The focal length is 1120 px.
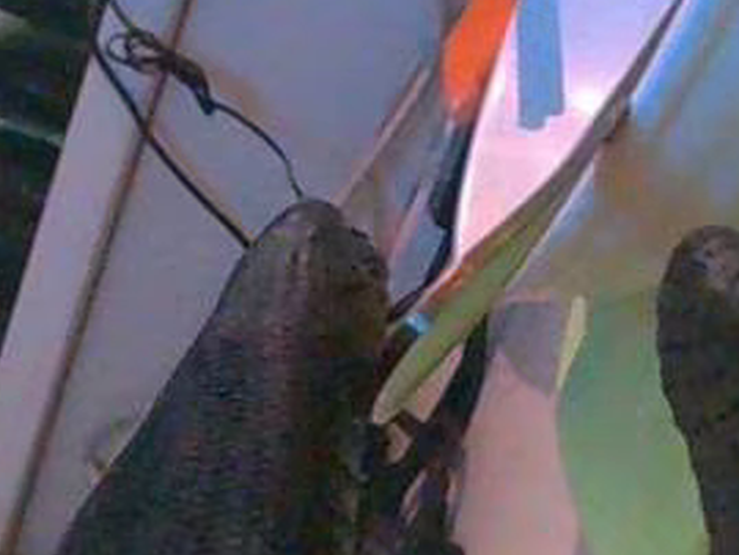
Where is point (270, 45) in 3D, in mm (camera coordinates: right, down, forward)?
(-53, -127, 608)

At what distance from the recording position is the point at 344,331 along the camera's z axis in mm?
88

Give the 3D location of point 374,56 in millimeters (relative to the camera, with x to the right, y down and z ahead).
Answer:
(4, -121, 604)

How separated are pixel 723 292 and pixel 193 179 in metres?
0.572

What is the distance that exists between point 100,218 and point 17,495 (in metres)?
0.209

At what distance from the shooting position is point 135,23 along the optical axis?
60.6 centimetres

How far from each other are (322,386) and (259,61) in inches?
21.68

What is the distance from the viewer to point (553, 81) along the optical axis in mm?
262

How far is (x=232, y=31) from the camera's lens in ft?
1.990

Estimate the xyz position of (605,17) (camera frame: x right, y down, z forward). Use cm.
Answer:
(5.7, -6.2, 26.1)

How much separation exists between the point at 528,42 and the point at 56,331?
19.18 inches

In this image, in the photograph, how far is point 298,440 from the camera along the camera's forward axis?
72 millimetres

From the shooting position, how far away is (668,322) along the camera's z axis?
0.322 ft

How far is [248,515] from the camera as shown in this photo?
6.6 centimetres

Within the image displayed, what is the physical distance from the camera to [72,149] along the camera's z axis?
63.6 cm

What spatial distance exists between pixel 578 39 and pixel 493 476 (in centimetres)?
22.0

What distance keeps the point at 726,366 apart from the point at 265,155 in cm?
56.1

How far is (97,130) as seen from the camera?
630mm
